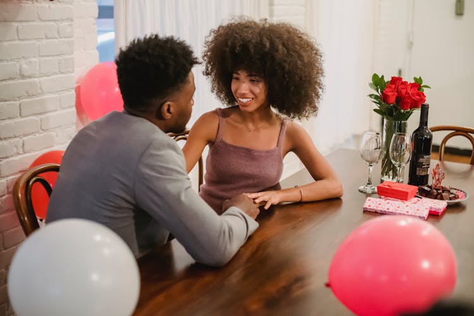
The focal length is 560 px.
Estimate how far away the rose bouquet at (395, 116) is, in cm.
201.8
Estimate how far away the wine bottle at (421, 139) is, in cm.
197.2
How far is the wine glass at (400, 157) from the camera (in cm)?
194.2
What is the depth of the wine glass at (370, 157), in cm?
195.9
